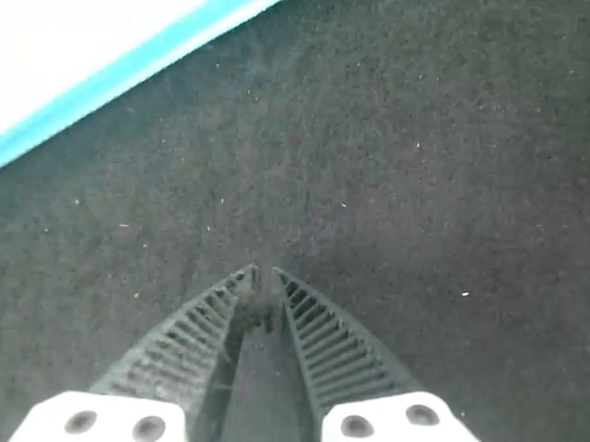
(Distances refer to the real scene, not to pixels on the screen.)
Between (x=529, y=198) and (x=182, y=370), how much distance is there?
0.412ft

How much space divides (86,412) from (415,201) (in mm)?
118

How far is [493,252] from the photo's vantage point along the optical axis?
146 millimetres

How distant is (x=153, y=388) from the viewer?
0.280 ft

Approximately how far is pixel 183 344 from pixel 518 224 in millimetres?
117

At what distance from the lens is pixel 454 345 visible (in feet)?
0.477

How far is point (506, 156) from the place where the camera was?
148 millimetres

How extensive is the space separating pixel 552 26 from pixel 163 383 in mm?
166

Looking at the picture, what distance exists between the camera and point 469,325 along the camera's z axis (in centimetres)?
14.5

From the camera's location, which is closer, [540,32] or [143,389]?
[143,389]

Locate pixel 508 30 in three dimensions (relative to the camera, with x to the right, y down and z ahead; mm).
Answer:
(78, -66, 149)

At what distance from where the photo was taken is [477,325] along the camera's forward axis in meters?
0.145

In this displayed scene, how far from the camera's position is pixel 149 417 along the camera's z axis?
7.6 centimetres

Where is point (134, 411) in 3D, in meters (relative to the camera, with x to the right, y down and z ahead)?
(-0.028, 0.035, 0.076)

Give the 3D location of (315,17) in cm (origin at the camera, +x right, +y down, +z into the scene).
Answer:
(1.0, -7.8, 16.4)

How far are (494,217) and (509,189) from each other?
1.1 cm

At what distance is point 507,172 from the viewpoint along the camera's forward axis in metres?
0.147

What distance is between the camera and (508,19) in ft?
0.489

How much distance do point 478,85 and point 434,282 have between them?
0.073m

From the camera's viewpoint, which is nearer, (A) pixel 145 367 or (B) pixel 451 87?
(A) pixel 145 367
